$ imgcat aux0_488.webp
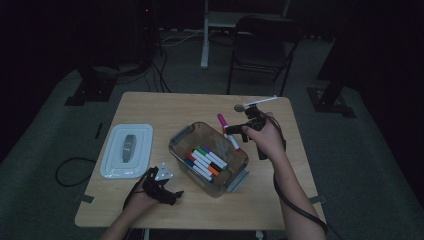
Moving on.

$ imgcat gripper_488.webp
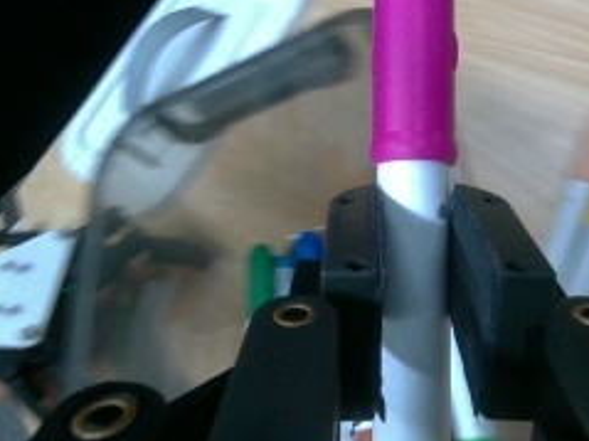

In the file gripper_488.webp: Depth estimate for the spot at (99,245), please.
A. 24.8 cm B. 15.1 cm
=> A.
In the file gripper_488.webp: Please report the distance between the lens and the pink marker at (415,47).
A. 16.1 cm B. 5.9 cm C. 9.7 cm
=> C.
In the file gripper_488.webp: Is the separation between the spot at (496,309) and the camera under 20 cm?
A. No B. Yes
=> B.
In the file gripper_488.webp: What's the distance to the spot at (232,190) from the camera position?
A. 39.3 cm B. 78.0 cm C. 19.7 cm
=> A.
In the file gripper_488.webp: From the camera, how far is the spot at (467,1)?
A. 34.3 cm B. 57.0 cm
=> A.
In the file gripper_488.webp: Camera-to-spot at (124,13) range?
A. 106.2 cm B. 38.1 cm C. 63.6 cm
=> C.
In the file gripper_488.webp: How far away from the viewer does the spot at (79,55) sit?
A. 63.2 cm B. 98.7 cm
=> A.
